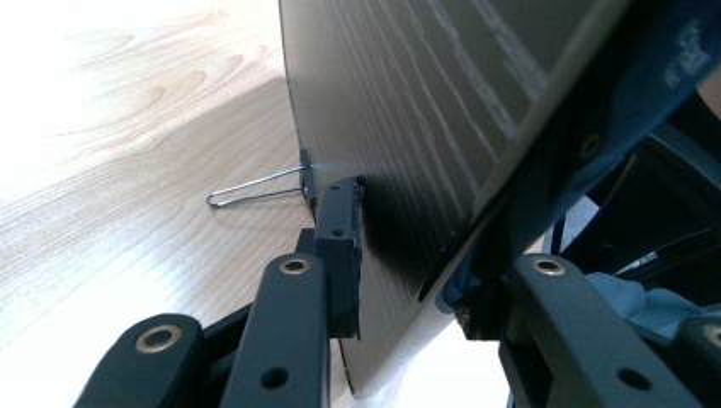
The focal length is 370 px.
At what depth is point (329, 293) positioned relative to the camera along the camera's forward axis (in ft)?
0.249

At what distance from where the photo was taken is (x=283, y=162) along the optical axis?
11.87 inches

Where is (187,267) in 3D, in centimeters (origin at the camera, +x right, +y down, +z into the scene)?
(-10.5, 3.9, 22.4)

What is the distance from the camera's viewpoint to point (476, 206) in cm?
6.0

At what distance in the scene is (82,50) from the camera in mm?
287

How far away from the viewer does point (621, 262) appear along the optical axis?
449 mm

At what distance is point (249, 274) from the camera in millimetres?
236

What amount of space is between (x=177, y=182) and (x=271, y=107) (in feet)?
0.380

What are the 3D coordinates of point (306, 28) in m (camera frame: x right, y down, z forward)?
(-0.033, -0.107, 0.224)

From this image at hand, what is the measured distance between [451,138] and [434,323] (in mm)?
51

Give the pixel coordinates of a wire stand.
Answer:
[255, 187]

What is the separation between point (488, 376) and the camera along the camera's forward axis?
0.261m

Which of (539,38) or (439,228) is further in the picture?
(439,228)

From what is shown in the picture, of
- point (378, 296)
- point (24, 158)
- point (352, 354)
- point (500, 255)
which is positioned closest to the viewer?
point (500, 255)

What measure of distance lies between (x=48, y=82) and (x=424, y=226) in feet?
1.019

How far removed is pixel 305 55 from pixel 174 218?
0.450 feet

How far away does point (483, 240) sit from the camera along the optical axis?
0.210 ft

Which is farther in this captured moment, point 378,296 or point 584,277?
point 378,296
